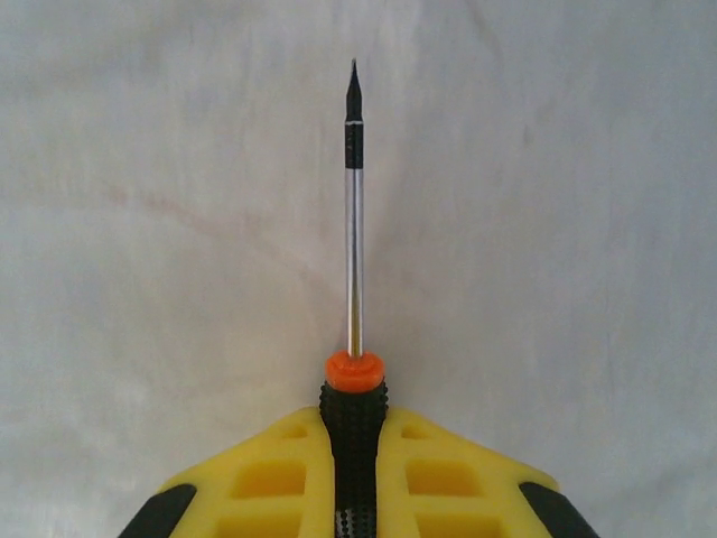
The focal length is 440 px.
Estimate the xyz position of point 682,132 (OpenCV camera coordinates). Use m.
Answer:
(0.064, -0.027, 0.084)

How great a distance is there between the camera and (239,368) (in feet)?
0.295

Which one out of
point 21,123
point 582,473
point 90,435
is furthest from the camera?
point 582,473

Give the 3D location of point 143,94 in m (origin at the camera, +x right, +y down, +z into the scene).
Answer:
(-0.034, -0.029, 0.071)

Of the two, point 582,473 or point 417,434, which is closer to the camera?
point 417,434

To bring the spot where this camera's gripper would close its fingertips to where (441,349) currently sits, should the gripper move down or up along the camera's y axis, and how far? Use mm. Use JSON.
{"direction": "up", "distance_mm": 18}

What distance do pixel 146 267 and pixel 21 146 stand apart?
2.7cm

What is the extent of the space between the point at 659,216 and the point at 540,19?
0.047 metres

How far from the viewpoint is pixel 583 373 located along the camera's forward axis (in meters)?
0.101

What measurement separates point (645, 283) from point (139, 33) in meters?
0.108

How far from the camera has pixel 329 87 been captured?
0.074 m

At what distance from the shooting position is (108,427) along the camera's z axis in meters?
0.091

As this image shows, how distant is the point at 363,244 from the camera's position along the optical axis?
0.084 metres

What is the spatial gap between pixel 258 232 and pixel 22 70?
0.044m

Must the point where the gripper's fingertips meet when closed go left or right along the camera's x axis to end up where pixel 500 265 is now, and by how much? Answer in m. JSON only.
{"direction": "right", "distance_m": 0.029}

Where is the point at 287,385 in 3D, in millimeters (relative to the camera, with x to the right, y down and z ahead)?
(-14, 24, 92)

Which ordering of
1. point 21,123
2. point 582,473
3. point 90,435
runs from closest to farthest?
point 21,123
point 90,435
point 582,473

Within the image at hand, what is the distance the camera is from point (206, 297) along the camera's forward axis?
0.084 metres

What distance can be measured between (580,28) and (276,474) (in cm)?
9.1

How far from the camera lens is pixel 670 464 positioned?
0.115 metres

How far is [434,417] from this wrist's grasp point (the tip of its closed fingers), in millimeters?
19

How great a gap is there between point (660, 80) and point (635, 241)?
0.031 m

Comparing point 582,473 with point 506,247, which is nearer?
point 506,247

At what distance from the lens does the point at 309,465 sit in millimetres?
69

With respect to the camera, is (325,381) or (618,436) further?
(618,436)

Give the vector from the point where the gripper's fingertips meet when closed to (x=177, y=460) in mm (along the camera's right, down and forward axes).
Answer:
(-39, 6, 3)

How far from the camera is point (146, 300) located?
0.271 feet
